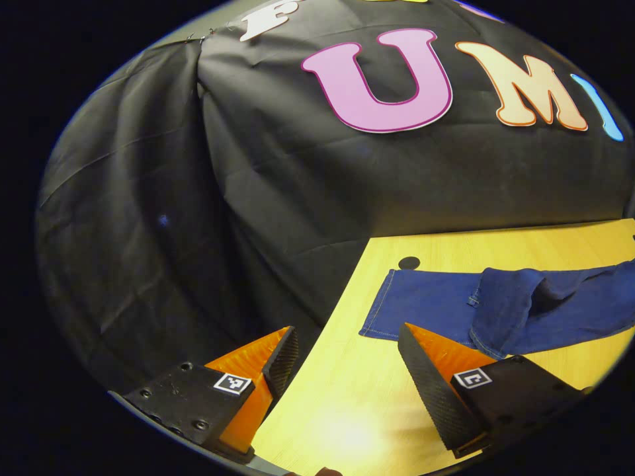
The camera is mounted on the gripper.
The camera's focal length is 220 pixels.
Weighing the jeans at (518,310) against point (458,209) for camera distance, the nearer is the jeans at (518,310).
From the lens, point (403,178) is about 40 cm away.
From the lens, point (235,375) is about 6 cm away.
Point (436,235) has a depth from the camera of 47 cm.
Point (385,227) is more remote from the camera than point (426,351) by 43 cm.
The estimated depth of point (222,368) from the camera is 7 cm.
